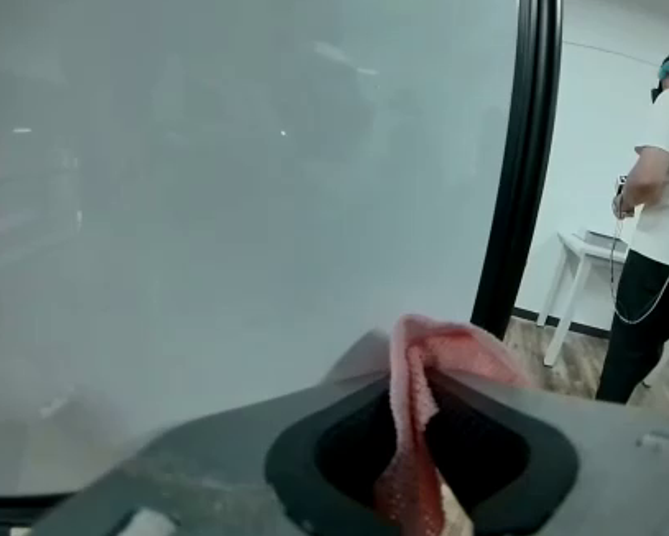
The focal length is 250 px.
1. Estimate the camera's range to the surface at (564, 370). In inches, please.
39.3 in
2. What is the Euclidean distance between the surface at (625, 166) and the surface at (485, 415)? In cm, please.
209.7 cm
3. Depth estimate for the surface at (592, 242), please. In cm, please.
84.7 cm
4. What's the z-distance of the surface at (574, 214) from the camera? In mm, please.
1125 mm
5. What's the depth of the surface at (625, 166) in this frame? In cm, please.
82.4 cm
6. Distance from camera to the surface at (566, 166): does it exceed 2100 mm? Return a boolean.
false
